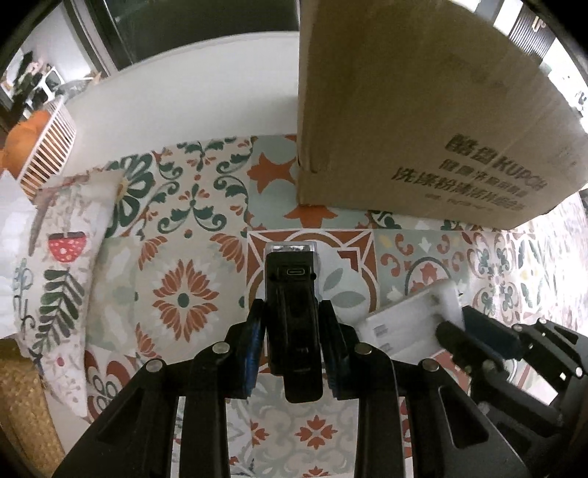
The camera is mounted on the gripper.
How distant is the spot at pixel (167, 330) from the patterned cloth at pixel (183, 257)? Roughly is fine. About 6 cm
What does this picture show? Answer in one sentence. Black gripper fingers hold a small black device with a port on its end above a table with a floral tile pattern, with a brown cardboard box behind it and a white object to the right.
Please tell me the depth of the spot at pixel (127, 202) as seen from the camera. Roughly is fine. About 17 cm
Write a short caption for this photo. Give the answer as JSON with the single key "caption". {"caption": "A robotic gripper at a small black device on a floral tile-patterned tabletop beside a cardboard box"}
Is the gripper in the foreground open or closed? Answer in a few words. Mostly closed, around a black object
